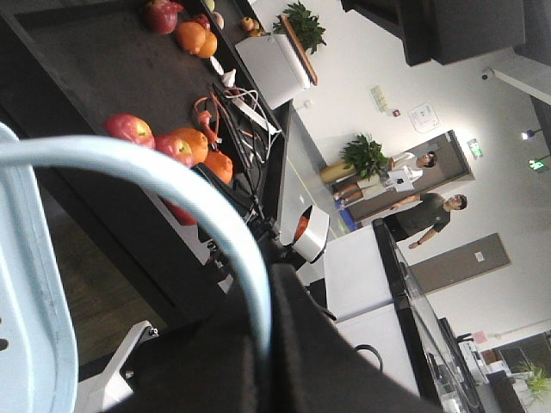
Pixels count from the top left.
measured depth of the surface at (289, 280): 0.103 meters.
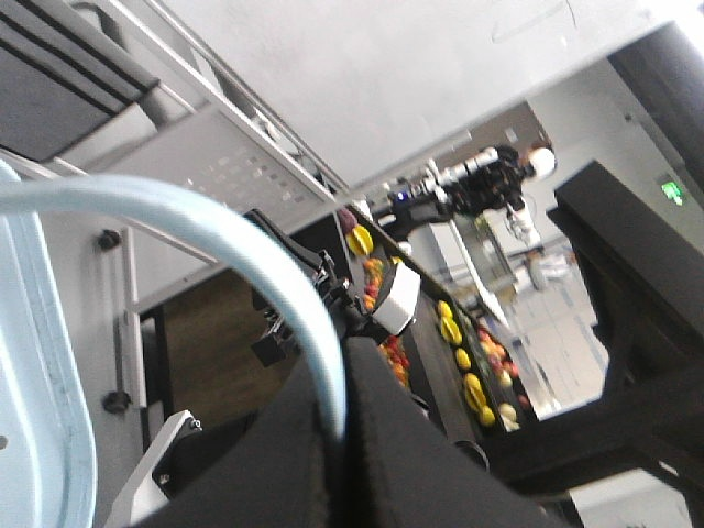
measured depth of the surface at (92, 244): 1.631 meters.
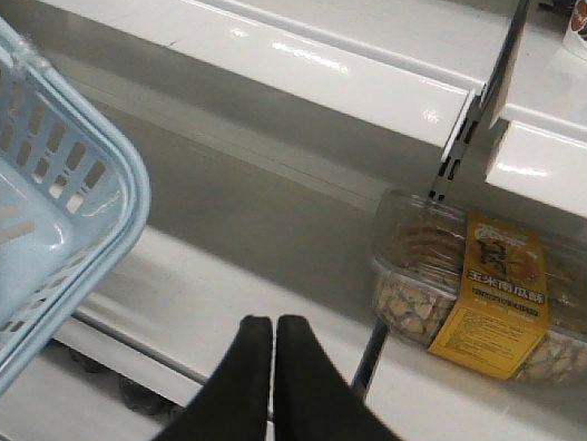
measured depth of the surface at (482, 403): 0.494 meters.
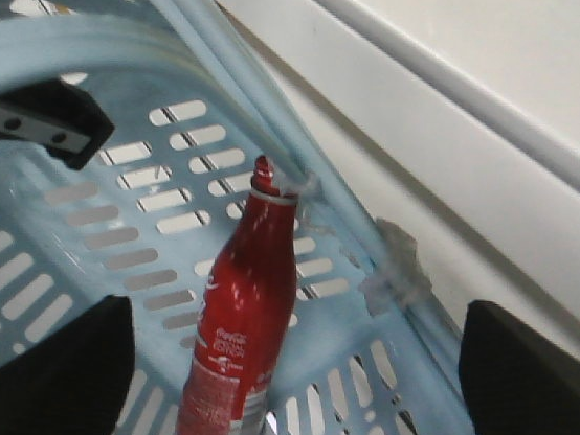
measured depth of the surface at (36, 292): 0.281 meters.
